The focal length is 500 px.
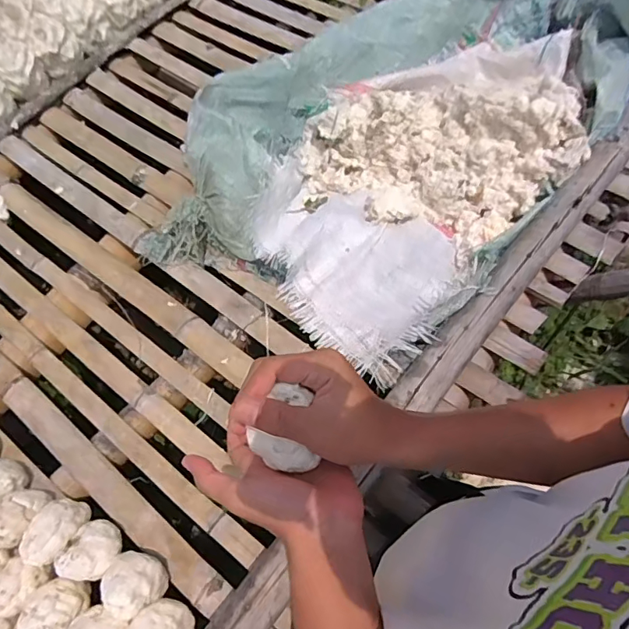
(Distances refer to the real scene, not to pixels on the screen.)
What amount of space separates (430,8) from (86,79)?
694mm

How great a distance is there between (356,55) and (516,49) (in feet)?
0.894

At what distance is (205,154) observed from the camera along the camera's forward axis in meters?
0.825

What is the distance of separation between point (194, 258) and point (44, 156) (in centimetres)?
41.5

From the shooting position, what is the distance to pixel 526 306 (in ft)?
2.379

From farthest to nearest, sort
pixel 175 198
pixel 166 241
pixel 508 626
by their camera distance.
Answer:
pixel 175 198 > pixel 166 241 > pixel 508 626

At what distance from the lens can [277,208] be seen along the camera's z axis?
815 millimetres

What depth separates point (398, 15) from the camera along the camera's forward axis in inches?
41.24

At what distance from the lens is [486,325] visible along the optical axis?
0.639 metres

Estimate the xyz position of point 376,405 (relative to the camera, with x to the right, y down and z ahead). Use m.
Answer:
(0.046, 0.071, 0.359)

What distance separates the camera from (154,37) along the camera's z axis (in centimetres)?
119.9

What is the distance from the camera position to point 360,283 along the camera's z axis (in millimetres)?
761

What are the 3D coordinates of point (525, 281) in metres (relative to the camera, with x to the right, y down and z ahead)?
(0.284, -0.035, 0.681)

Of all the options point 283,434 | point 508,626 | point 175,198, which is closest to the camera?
point 508,626

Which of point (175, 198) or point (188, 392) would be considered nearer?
point (188, 392)

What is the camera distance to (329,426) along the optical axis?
337 mm

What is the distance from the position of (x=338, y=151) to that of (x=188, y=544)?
646mm

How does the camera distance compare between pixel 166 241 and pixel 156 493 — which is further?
pixel 166 241

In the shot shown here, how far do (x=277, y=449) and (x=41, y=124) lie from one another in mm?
999

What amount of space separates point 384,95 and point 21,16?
77.4cm

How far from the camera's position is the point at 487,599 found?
0.226 meters

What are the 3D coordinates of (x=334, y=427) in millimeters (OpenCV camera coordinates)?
(14, 83, 338)
